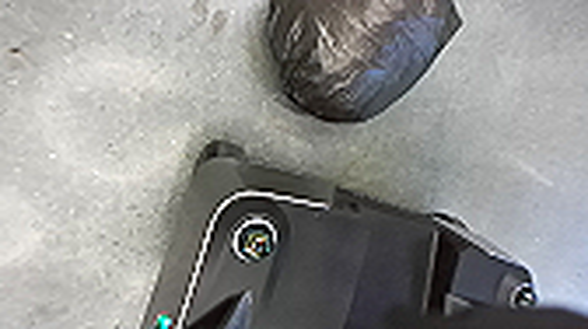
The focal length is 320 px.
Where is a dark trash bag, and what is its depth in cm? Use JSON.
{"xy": [355, 47], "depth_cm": 48.4}
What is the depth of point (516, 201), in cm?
103.6
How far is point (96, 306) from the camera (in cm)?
64.3
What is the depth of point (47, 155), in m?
0.57
